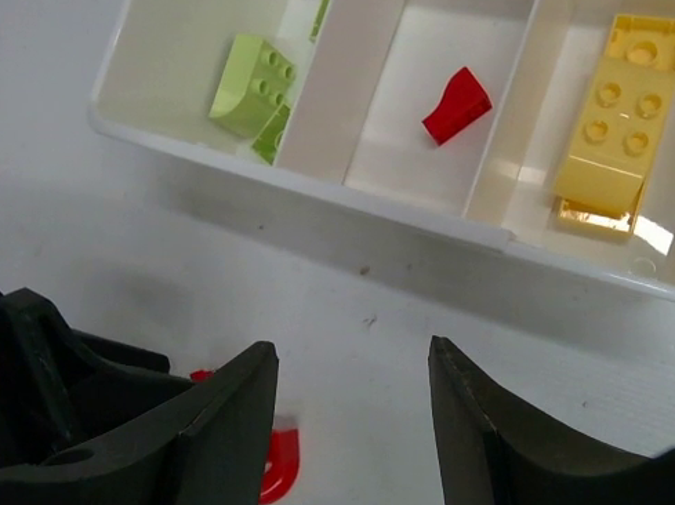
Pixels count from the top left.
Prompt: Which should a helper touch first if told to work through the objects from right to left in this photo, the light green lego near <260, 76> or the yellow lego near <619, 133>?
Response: the yellow lego

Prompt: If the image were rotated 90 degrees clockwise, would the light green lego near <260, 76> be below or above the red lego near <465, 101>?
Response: above

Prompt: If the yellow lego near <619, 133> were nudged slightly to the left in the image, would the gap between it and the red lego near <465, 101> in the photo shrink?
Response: yes

